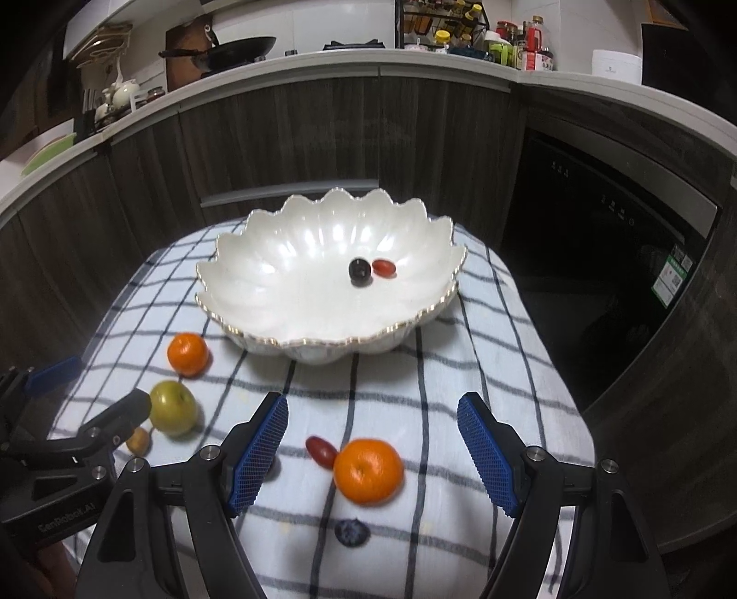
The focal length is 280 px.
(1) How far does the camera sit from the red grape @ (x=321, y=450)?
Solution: approximately 18.5 centimeters
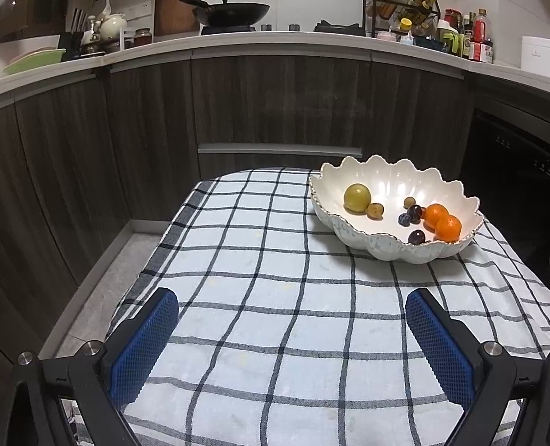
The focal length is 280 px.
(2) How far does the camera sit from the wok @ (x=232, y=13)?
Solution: approximately 82.8 centimeters
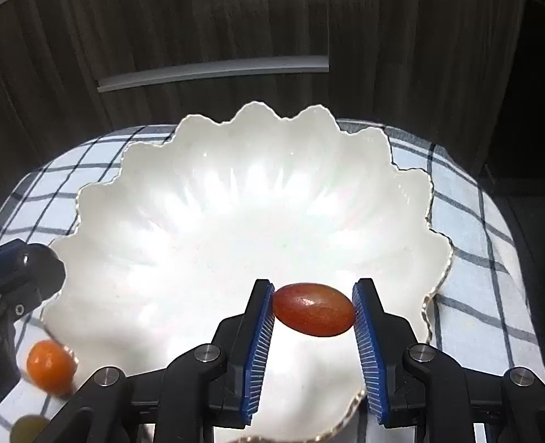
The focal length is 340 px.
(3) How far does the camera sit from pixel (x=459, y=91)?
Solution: approximately 64.2 centimeters
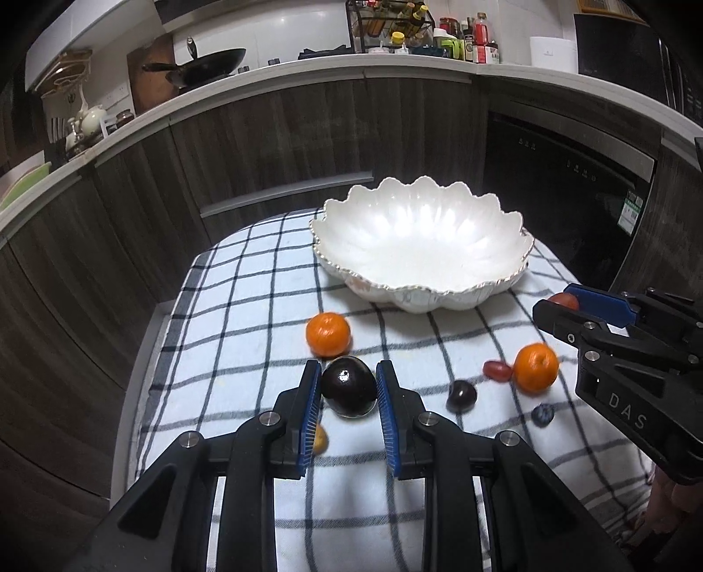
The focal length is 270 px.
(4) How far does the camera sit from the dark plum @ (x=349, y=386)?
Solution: approximately 11.3 centimeters
